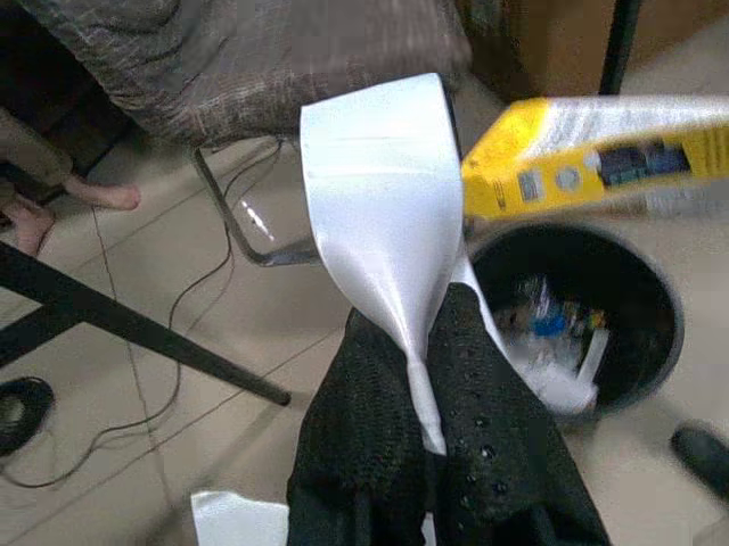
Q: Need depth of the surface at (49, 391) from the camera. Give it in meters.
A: About 0.935 meters.
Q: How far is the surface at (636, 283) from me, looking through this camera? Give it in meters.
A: About 0.556 meters.
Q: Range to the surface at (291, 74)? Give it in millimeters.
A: About 573 millimeters.
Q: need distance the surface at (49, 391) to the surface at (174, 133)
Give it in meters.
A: About 0.654 meters.
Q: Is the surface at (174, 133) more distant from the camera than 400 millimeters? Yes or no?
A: Yes.
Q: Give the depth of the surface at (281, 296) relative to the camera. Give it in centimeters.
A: About 91.2 centimeters.
